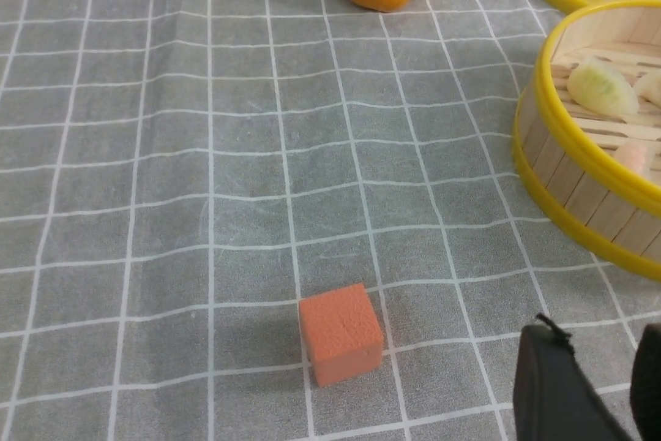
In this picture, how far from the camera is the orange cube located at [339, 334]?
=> Approx. 11in
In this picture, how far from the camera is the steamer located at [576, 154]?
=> Approx. 13in
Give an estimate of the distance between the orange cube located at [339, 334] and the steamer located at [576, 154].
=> Approx. 7in
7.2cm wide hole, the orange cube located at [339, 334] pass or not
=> Yes
